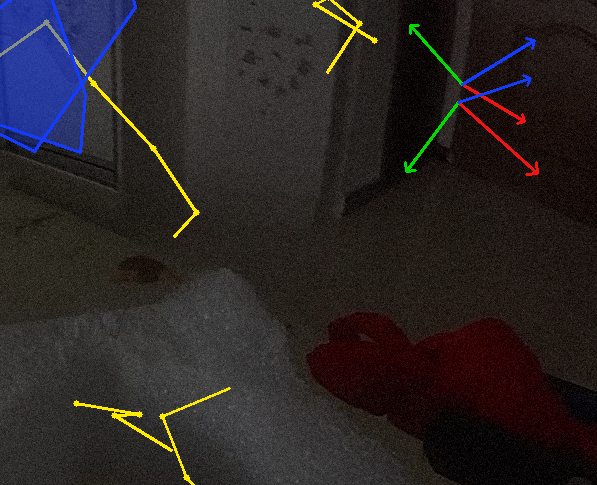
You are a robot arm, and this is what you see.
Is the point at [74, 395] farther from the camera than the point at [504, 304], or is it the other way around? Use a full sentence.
Between the point at [74, 395] and the point at [504, 304], the object deeper in the scene is the point at [504, 304].
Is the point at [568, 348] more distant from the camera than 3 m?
Nope.
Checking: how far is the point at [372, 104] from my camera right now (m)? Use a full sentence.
In camera coordinates, the point at [372, 104] has a depth of 1.70 m.
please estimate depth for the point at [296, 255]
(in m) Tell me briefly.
The point at [296, 255] sits 1.47 m from the camera.
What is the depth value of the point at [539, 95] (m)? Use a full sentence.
Along the camera's viewing axis, the point at [539, 95] is 2.17 m out.
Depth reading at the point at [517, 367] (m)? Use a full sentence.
Along the camera's viewing axis, the point at [517, 367] is 0.14 m out.
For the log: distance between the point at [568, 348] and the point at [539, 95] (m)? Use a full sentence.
The vector from the point at [568, 348] to the point at [539, 95] has a length of 1.27 m.
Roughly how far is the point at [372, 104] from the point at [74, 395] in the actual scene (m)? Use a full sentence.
A string stretched from the point at [372, 104] to the point at [74, 395] would measure 1.69 m.
